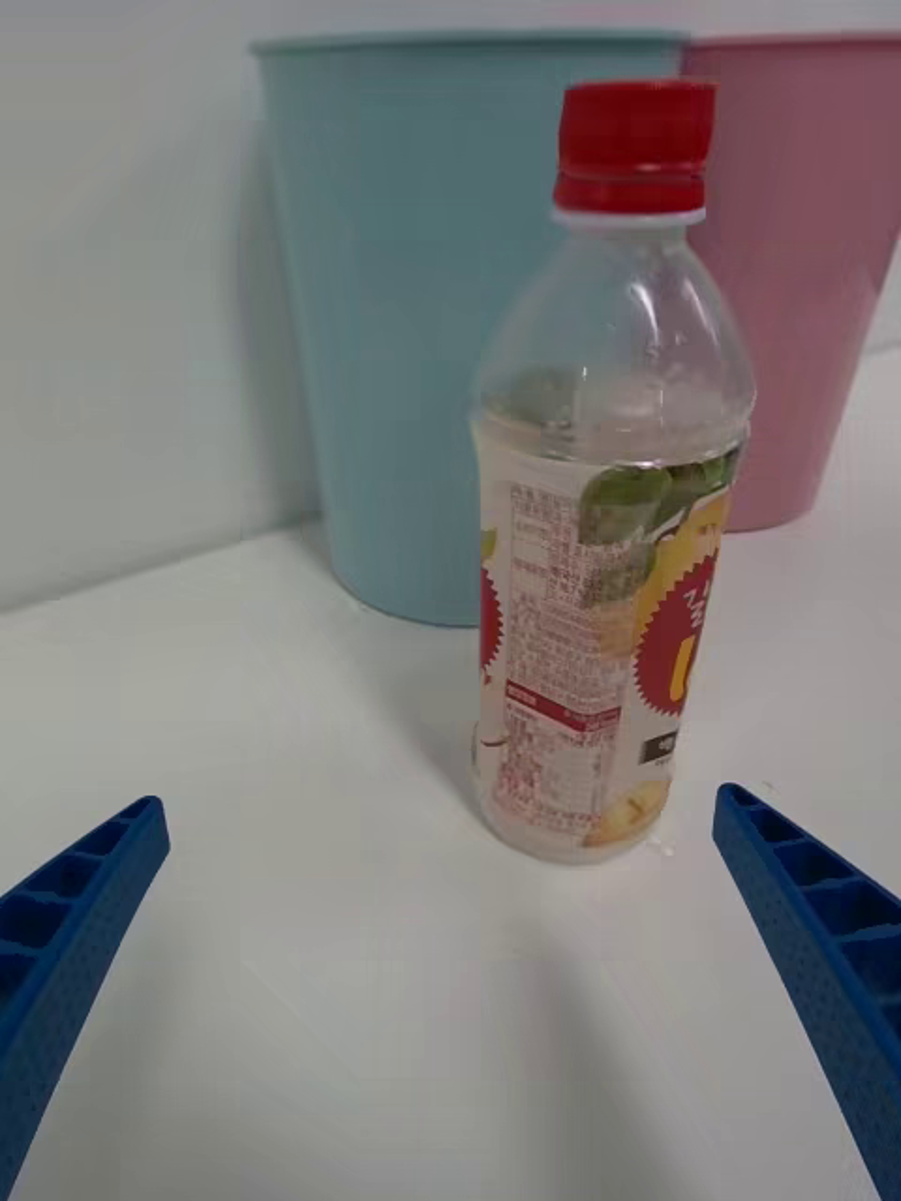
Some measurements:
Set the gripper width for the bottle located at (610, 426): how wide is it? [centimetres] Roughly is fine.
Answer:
6 cm
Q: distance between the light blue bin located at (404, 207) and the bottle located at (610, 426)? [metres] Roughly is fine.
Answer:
0.13 m
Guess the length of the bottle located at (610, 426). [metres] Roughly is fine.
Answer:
0.20 m
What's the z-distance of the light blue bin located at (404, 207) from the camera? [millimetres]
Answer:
240 mm
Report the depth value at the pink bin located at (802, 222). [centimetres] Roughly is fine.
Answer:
31 cm
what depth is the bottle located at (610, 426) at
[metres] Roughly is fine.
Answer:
0.16 m
